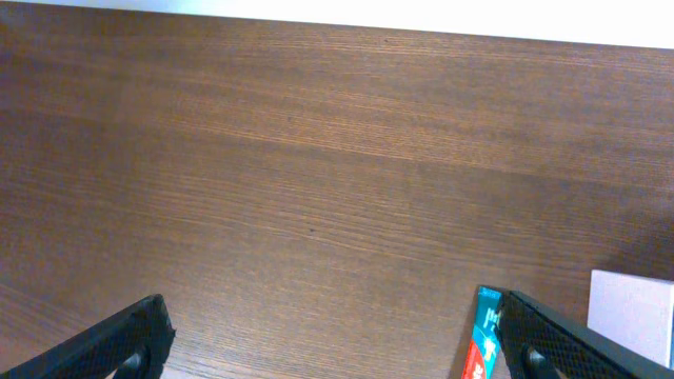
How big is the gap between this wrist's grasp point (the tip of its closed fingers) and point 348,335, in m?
0.284

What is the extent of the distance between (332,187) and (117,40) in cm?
34.2

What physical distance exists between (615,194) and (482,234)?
0.136 metres

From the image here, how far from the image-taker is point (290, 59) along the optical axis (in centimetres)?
40.2

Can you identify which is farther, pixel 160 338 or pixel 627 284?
pixel 627 284

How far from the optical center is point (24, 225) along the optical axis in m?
0.417

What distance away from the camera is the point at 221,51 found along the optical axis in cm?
41.5

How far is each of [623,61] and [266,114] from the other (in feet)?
1.271

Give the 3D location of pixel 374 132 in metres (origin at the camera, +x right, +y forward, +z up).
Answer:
(0.040, 0.378, 0.065)

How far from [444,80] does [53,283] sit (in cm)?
51.3

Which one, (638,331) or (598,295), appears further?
(598,295)

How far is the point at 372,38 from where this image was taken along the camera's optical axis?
0.393 meters

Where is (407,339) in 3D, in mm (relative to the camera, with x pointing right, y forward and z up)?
(70, 347, -151)

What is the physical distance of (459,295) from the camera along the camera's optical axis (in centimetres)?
34.6

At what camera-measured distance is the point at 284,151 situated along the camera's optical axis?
0.388m

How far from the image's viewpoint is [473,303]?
1.125ft

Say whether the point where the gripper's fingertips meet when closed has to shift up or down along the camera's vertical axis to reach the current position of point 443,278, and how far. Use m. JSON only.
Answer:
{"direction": "down", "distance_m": 0.056}

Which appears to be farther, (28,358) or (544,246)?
(28,358)

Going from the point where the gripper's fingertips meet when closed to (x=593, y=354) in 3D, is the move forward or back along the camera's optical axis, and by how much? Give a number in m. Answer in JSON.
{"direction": "back", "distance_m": 0.033}

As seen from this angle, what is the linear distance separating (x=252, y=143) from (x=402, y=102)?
0.580 feet

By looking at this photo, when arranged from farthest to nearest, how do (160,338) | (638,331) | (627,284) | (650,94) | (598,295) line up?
(650,94)
(598,295)
(627,284)
(638,331)
(160,338)

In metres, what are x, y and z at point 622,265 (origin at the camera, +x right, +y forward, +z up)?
(0.278, 0.330, -0.073)

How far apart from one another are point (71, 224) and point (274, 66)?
31.1 cm

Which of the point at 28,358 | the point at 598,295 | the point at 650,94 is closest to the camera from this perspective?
the point at 598,295

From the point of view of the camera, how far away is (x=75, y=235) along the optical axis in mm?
408

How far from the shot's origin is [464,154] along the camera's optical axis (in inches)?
14.29

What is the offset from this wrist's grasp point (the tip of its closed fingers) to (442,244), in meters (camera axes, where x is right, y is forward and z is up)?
(0.109, 0.259, -0.022)
